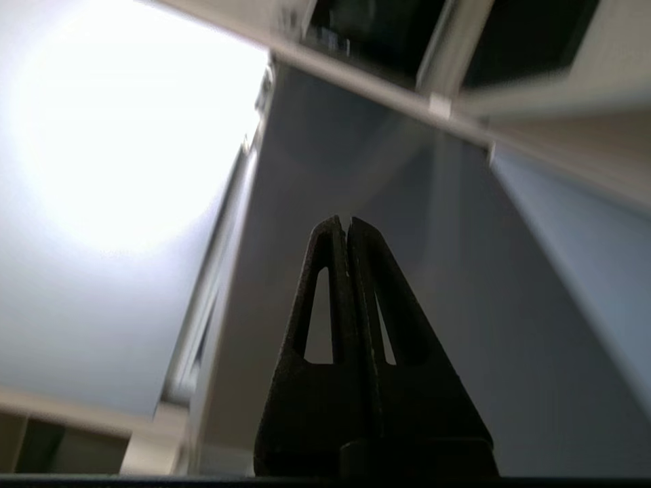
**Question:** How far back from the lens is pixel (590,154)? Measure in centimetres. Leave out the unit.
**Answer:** 87.1

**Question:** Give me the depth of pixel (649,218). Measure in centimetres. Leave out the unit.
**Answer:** 85.2

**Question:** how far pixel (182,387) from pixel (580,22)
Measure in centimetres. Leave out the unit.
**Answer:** 80.0

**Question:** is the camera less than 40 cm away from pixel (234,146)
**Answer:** no

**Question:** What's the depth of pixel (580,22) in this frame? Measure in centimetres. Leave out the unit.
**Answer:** 53.4

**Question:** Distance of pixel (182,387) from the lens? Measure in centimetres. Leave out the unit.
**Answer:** 76.5

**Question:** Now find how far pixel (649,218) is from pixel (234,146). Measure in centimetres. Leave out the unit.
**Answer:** 78.6

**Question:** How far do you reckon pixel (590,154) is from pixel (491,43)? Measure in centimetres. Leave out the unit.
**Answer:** 33.6

